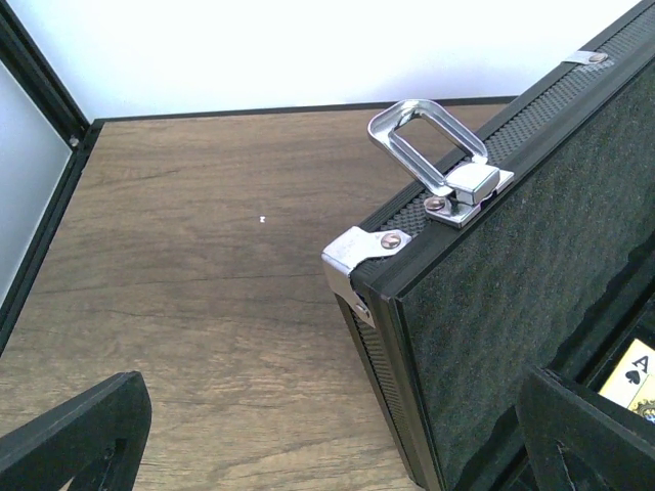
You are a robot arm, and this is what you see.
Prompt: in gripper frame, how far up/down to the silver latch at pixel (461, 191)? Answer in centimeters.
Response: Up: 3.9 centimeters

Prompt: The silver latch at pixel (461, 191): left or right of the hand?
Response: Right

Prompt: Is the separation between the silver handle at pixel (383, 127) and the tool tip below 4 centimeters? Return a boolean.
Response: False

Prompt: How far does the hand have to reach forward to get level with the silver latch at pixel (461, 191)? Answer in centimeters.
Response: About 3.6 centimeters

